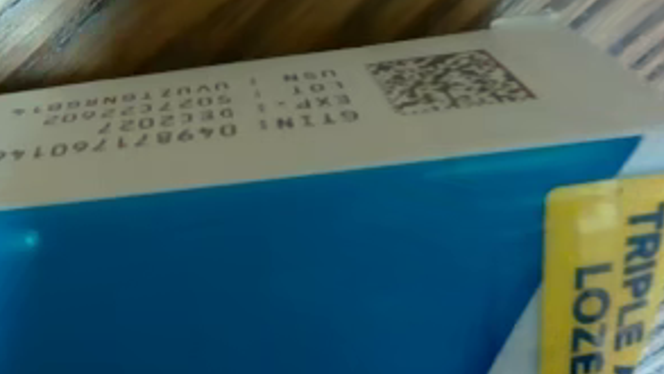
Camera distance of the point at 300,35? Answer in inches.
Roughly 3.1in
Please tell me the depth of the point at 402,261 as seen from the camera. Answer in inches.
Roughly 2.2in
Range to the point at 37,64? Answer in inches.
Roughly 2.9in
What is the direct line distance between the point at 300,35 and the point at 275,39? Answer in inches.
Roughly 0.1in
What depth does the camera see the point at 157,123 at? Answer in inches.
Roughly 2.4in
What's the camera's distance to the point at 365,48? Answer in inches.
Roughly 2.9in
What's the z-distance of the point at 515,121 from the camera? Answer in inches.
Roughly 2.3in
